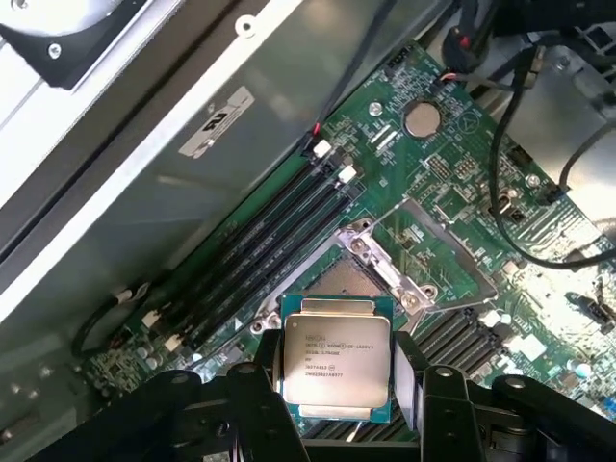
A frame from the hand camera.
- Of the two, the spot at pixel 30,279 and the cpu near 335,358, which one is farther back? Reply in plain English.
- Of the spot at pixel 30,279 and the cpu near 335,358, the one with the larger depth is the cpu near 335,358.
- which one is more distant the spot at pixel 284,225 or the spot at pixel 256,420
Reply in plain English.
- In this photo, of the spot at pixel 284,225 and the spot at pixel 256,420, the more distant one is the spot at pixel 284,225.
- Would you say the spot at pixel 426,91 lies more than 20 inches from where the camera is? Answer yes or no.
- no
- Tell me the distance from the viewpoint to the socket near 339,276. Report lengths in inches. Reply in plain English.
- In this image, the depth of the socket near 339,276 is roughly 9.2 inches.
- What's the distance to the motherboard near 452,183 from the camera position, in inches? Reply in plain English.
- The z-distance from the camera to the motherboard near 452,183 is 9.0 inches.
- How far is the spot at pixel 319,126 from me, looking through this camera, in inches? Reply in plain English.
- Seen from the camera, the spot at pixel 319,126 lies at a depth of 8.7 inches.
